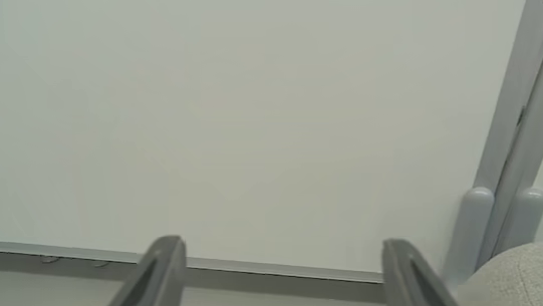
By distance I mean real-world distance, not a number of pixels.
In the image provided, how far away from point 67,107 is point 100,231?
19.8 centimetres

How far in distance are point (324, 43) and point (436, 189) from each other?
247mm

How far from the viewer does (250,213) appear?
717 mm

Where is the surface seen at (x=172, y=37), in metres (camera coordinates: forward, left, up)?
(0.627, 0.120, 0.137)

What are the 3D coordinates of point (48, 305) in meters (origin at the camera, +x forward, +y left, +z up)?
(0.780, 0.374, -0.251)

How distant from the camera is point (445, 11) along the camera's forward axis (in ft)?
1.926

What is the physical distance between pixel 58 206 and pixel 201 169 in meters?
0.241

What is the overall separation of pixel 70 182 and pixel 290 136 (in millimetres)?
333

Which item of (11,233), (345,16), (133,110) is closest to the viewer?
(345,16)

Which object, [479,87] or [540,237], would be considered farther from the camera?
[540,237]

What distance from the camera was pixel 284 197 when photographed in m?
0.702

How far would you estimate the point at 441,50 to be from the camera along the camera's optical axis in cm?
60.4

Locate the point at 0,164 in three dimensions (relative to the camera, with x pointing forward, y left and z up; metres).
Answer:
(0.725, 0.401, -0.015)

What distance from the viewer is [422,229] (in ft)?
2.302

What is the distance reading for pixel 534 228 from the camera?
0.676 m

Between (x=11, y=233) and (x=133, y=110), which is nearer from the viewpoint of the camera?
(x=133, y=110)

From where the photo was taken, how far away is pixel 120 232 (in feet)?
2.479

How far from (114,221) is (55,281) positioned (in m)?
0.208

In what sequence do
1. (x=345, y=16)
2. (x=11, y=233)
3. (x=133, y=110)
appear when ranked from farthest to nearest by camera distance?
(x=11, y=233), (x=133, y=110), (x=345, y=16)

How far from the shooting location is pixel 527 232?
679 mm

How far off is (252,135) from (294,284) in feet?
1.025

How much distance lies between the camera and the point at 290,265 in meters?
0.749

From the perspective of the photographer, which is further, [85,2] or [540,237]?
[540,237]
